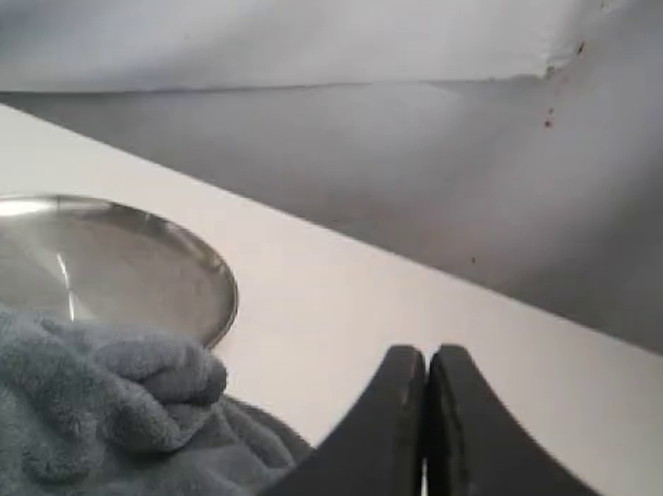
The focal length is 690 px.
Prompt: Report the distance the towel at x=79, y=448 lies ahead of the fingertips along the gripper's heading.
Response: Around 0.199 m

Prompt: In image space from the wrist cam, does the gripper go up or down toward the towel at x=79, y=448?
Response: Down

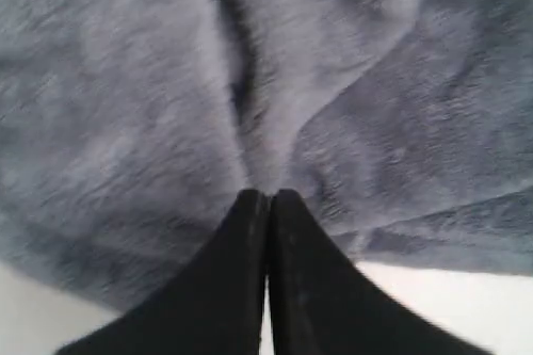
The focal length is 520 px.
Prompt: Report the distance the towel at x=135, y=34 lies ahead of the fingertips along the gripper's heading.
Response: Around 0.049 m

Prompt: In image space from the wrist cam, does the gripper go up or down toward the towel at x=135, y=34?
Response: Up

